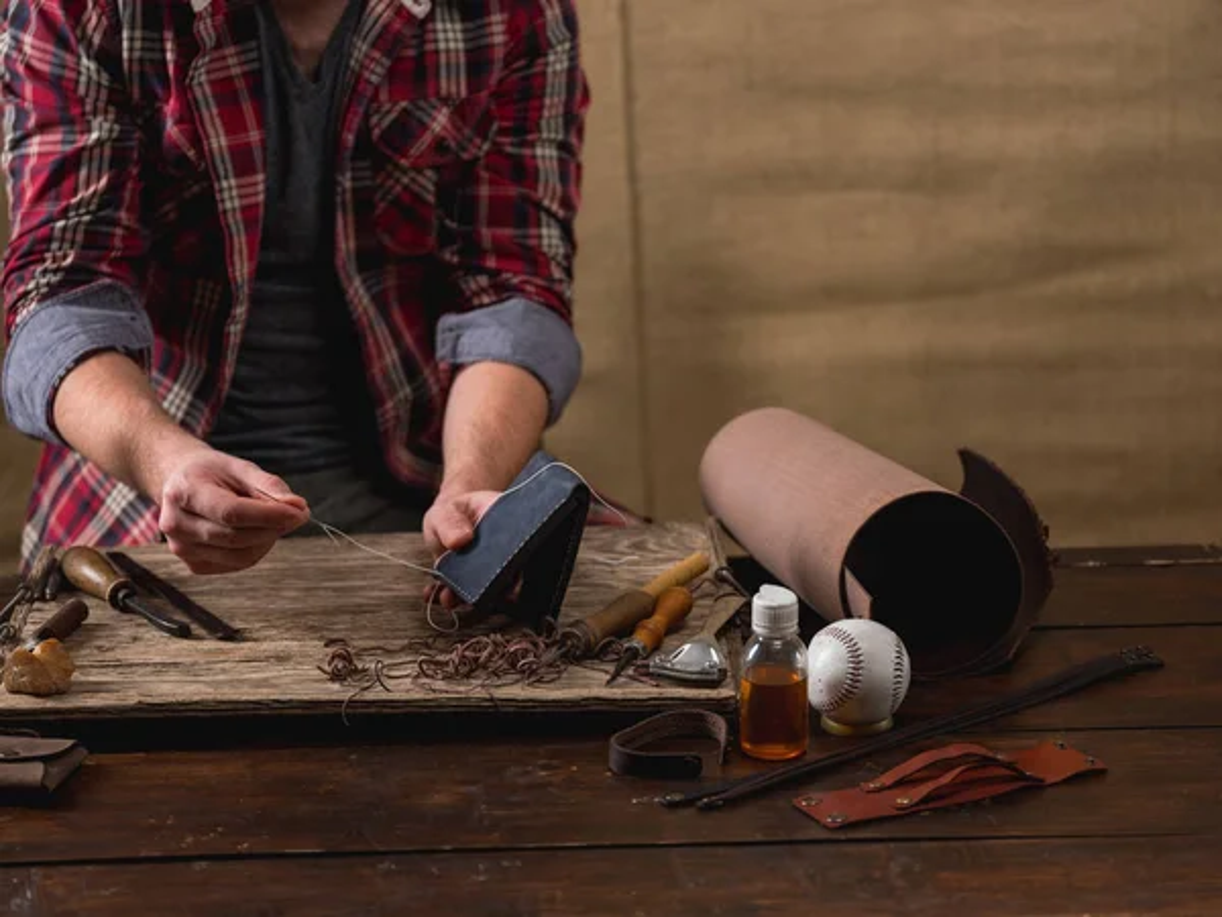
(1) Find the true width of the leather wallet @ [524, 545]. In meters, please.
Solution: 0.08 m
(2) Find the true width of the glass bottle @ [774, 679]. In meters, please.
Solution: 0.04 m
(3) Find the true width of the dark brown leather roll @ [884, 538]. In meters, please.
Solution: 0.16 m
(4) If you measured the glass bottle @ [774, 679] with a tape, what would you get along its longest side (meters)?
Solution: 0.12 m
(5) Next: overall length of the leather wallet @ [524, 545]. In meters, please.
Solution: 0.12 m
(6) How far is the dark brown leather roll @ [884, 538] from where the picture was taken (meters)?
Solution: 2.07 m
